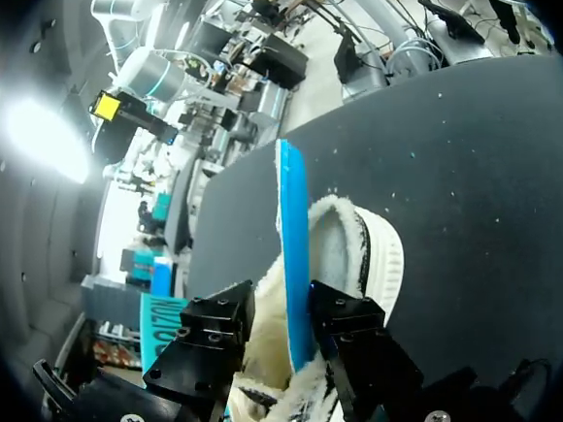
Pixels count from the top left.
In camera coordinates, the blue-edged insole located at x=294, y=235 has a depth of 10 cm.
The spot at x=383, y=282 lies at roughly 12 cm from the camera.
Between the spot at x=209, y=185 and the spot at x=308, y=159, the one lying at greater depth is the spot at x=209, y=185.
